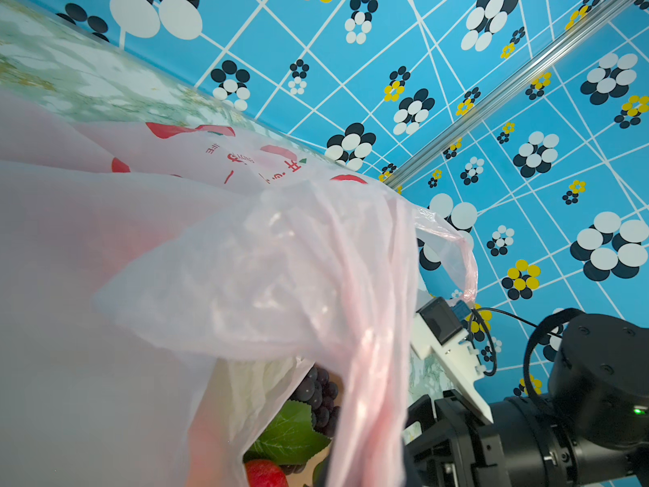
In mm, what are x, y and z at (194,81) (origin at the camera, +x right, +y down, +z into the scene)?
(-227, -273, 513)

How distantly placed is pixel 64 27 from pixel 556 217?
37.10 inches

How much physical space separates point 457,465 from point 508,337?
2.073 ft

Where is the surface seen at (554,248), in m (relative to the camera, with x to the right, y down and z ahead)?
(0.567, 0.013, 0.598)

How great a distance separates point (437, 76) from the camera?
2.025ft

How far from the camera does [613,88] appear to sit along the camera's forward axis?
529 mm

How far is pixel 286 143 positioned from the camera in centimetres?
60.8

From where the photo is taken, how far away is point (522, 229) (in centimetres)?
64.9

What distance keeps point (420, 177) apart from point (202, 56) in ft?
2.168

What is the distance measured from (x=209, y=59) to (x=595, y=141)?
847mm

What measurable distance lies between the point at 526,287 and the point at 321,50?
70.3 cm

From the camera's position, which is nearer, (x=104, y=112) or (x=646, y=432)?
(x=646, y=432)

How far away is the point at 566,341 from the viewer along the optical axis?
167 millimetres

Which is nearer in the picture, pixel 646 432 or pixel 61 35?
pixel 646 432

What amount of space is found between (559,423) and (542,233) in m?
0.591

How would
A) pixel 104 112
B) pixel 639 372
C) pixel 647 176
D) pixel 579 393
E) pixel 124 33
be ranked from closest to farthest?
1. pixel 639 372
2. pixel 579 393
3. pixel 104 112
4. pixel 124 33
5. pixel 647 176

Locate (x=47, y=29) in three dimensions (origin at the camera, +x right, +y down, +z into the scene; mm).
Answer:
(-323, -237, 363)

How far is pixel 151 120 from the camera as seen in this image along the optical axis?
0.400 meters

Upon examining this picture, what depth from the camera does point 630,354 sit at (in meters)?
0.148

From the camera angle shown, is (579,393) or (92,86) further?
(92,86)

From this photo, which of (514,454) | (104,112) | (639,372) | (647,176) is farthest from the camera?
(647,176)

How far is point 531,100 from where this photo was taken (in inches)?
25.55

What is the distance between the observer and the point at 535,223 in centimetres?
62.9
